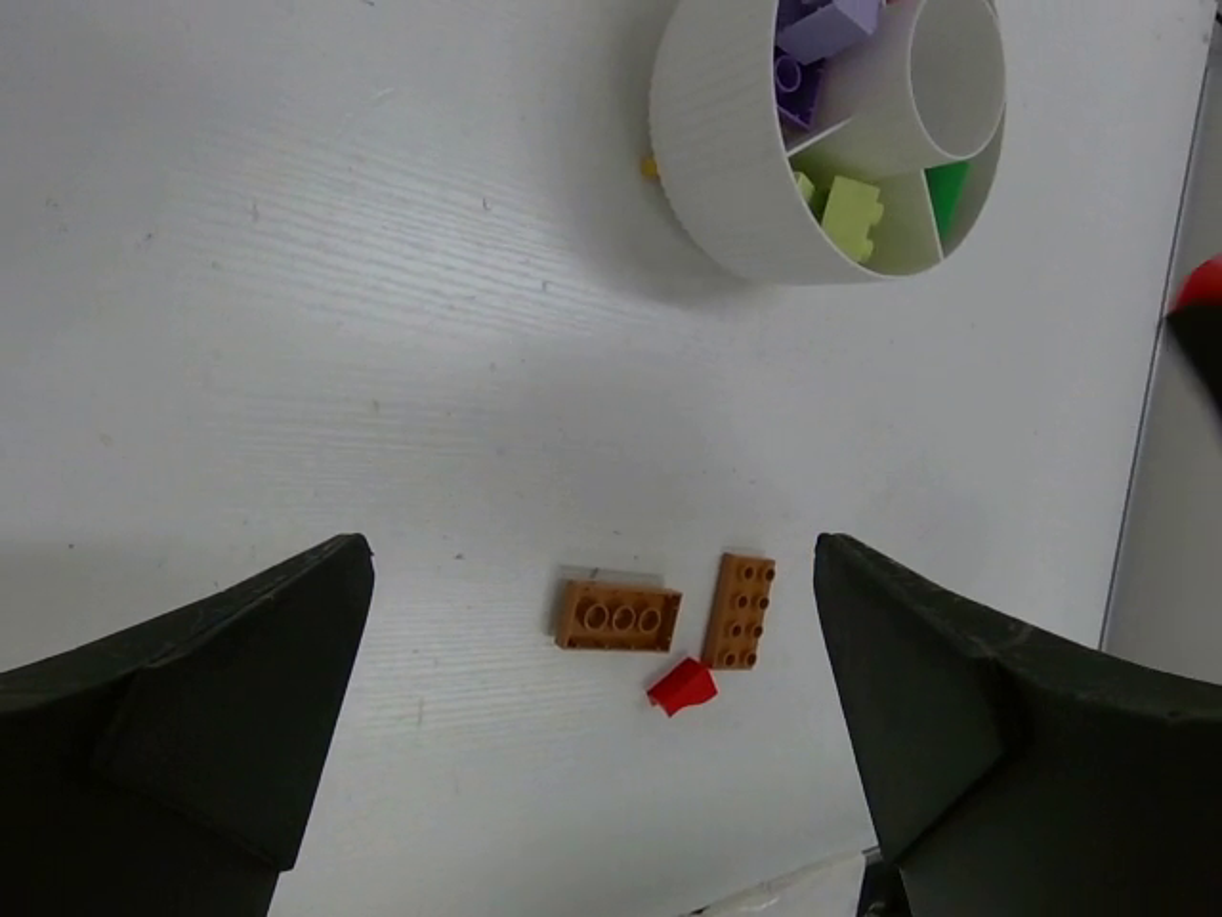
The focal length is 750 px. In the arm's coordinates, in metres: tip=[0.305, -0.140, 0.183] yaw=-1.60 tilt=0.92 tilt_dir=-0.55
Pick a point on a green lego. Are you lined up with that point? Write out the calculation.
Green lego: pixel (854, 211)
Where the gripper would land if lowered straight down: (362, 467)
Gap right in the image ≈ 0.177 m
Gap up in the image ≈ 0.100 m
Image right, in the arm's axes = (cos(yaw), sin(yaw)) = (cos(-1.60), sin(-1.60)) = (-0.029, -1.000)
Image up, in the arm's axes = (-sin(yaw), cos(yaw)) = (1.000, -0.029)
Move = gap right × image right + gap up × image up = 0.177 × (-0.029, -1.000) + 0.100 × (1.000, -0.029) = (0.095, -0.180) m
Target = tip + move = (0.305, -0.140) + (0.095, -0.180) = (0.400, -0.320) m
Length of the move = √(0.095² + (-0.180)²) = 0.204 m
Lined up (within 0.02 m)? 0.204 ≥ 0.02, so no
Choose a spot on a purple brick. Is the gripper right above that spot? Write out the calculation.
Purple brick: pixel (833, 27)
Where the gripper would land if lowered straight down: (362, 467)
Gap right in the image ≈ 0.136 m
Gap up in the image ≈ 0.152 m
Image right, in the arm's axes = (cos(yaw), sin(yaw)) = (cos(-1.60), sin(-1.60)) = (-0.029, -1.000)
Image up, in the arm's axes = (-sin(yaw), cos(yaw)) = (1.000, -0.029)
Move = gap right × image right + gap up × image up = 0.136 × (-0.029, -1.000) + 0.152 × (1.000, -0.029) = (0.148, -0.140) m
Target = tip + move = (0.305, -0.140) + (0.148, -0.140) = (0.453, -0.280) m
Length of the move = √(0.148² + (-0.140)²) = 0.204 m
Lined up (within 0.02 m)? 0.204 ≥ 0.02, so no
